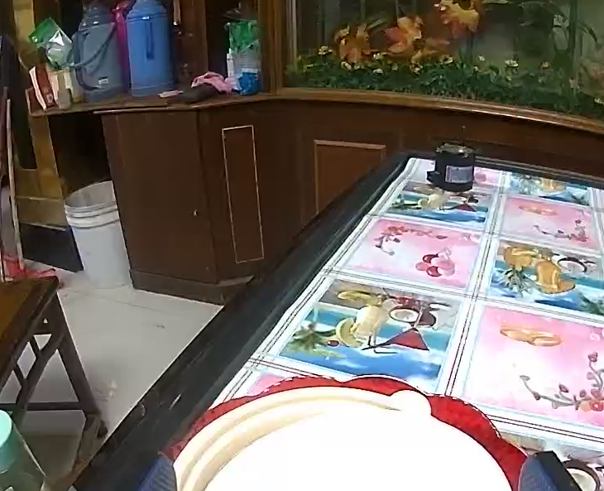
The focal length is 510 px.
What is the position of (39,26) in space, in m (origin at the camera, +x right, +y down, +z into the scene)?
(-1.021, -0.874, 1.667)

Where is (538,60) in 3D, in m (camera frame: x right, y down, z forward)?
(0.657, -0.555, 1.290)

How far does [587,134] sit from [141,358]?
1.49 metres

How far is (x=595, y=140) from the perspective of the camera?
122.8 centimetres

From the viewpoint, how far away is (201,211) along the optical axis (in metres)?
1.65

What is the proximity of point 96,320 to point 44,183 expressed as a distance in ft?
2.24

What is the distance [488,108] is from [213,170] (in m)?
0.85

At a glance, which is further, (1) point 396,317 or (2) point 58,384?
(2) point 58,384

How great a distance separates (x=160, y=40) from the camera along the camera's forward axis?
1.58m

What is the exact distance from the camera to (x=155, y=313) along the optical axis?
1773 millimetres

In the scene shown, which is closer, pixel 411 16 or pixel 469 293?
pixel 469 293

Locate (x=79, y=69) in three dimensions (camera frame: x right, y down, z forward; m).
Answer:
(-0.807, -0.656, 1.652)

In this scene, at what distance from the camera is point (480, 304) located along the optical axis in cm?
43.8

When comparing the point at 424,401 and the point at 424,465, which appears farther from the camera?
the point at 424,401

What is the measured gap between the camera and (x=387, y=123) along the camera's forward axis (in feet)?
4.79

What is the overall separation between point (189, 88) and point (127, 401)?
0.99 metres

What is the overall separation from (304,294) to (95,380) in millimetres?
1234

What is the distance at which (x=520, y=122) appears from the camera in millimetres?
1299

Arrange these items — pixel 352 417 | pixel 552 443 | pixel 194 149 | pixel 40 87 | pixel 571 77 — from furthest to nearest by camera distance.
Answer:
pixel 40 87, pixel 194 149, pixel 571 77, pixel 552 443, pixel 352 417

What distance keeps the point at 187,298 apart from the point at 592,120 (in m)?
1.48

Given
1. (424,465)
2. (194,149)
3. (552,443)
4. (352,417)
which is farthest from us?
(194,149)

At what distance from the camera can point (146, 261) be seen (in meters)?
1.85

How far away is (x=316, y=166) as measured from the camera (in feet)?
5.28
